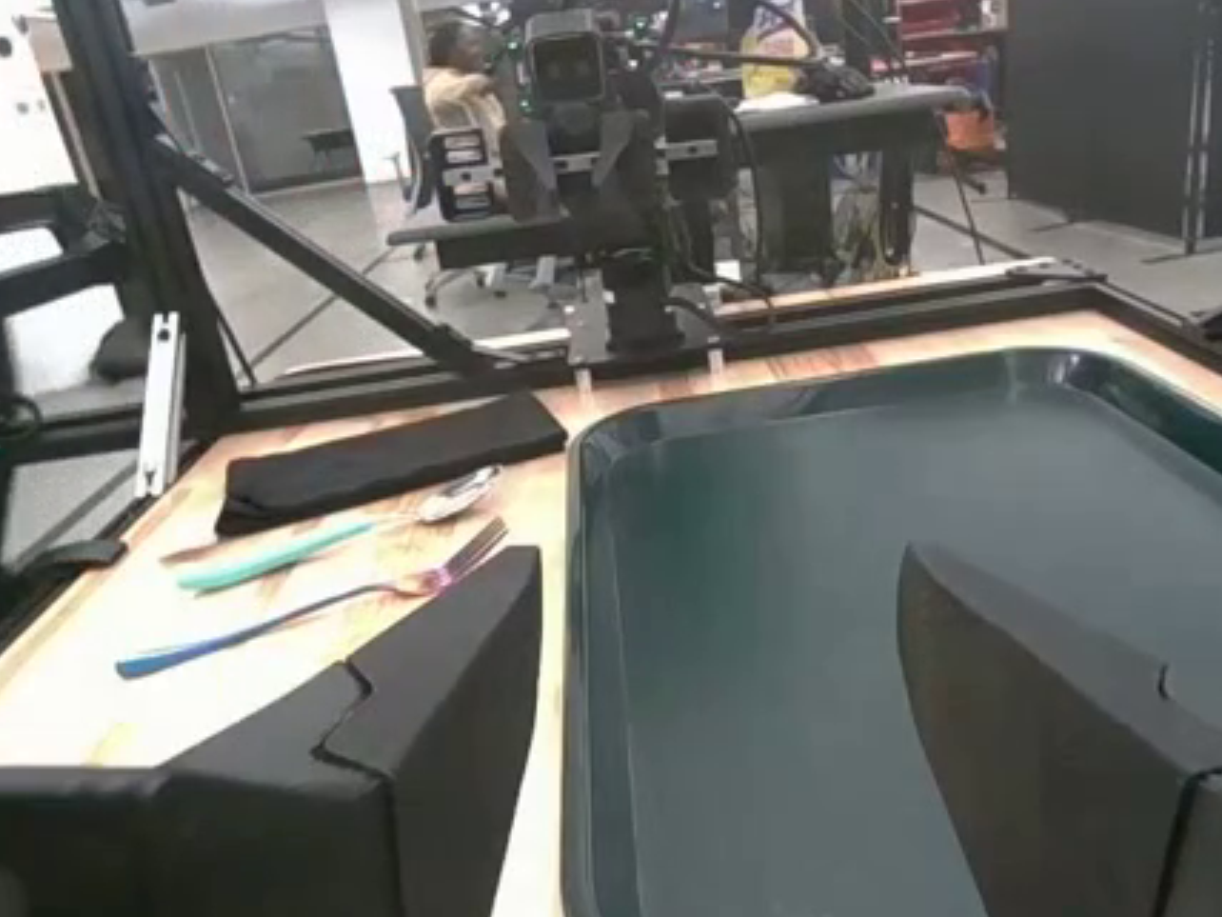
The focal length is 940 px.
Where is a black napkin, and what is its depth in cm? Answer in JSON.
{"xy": [289, 487], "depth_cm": 61.3}
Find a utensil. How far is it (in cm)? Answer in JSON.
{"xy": [175, 652], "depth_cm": 45.4}
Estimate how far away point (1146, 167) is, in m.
3.274
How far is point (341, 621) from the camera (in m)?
0.467
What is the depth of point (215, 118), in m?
3.947
